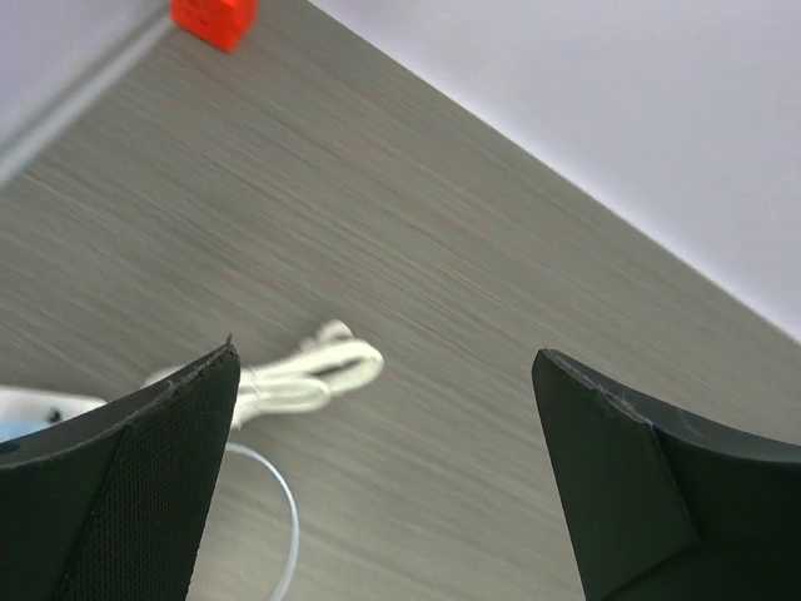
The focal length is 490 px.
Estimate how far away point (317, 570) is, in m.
0.350
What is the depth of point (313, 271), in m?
0.430
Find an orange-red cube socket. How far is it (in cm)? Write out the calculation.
Location: (220, 24)
Endpoints: (178, 26), (250, 26)
Span in pixels = 250 - 178 = 72 px
True span ≈ 6.6 cm
Depth = focal length * true span / span in pixels = 490 * 6.6 / 72 = 44.9 cm
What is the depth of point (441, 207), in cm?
51.2
